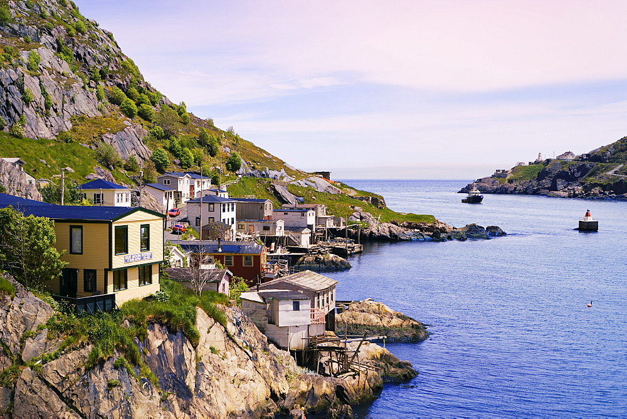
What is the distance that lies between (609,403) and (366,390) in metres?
17.3

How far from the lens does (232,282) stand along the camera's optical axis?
2018 inches

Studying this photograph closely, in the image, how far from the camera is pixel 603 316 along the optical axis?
6569 cm

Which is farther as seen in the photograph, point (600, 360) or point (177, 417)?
point (600, 360)

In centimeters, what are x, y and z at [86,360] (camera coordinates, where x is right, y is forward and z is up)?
(-1145, 2970, -760)

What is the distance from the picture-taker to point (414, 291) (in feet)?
256

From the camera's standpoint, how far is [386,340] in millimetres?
54344

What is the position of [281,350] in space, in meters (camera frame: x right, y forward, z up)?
(-2.18, 40.56, -9.73)

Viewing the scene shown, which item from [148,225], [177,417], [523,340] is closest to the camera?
[177,417]

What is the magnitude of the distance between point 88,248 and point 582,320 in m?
52.4

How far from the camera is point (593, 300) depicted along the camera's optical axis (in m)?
73.8

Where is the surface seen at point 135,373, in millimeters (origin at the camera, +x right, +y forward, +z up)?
(-9287, 30797, -8566)

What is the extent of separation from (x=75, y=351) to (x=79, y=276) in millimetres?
6166

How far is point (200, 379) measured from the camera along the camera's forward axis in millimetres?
33375

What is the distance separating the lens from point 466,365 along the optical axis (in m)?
48.5

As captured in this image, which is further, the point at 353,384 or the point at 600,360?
the point at 600,360

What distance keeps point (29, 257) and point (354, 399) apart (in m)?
22.4

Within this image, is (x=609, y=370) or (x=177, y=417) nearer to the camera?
(x=177, y=417)

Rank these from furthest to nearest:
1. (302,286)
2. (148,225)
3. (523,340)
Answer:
1. (523,340)
2. (302,286)
3. (148,225)

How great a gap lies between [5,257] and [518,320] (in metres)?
50.6

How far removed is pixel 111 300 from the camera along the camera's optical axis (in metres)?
33.5

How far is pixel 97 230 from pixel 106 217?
3.04 feet

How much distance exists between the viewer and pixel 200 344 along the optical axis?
34.9 metres
